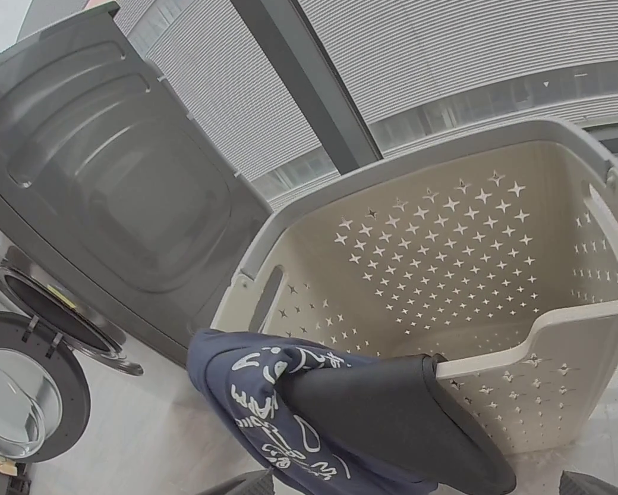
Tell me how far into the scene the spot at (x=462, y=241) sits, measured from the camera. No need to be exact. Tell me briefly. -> 381 mm.
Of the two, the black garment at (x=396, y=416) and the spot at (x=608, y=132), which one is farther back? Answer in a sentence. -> The spot at (x=608, y=132) is the farther one.
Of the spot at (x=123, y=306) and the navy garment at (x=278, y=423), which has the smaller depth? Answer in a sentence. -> The navy garment at (x=278, y=423) is nearer the lens.
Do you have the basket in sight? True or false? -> true
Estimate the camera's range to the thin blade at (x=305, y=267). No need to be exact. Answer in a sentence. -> I don't see any thin blade in this image.
